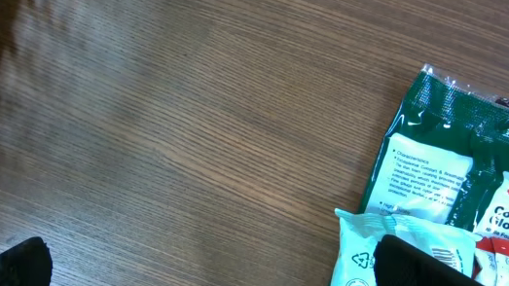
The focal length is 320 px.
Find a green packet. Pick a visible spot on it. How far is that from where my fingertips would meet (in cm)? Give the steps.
Where the fingertips would meet: at (211, 255), depth ~ 9.5 cm
Green packet: at (449, 170), depth ~ 20.0 cm
Forward = object depth - fingertip depth = 20.0 - 9.5 = 10.5 cm
Right of the fingertips ~ 15.1 cm
Down from the fingertips ~ -1.6 cm
Total distance = sqrt(forward**2 + right**2 + down**2) = sqrt(10.5**2 + 15.1**2 + (-1.6)**2) = 18.5 cm
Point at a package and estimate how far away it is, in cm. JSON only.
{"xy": [446, 241], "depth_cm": 18.7}
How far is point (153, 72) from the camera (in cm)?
21.7
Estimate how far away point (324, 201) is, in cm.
21.4
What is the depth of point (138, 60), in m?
0.217
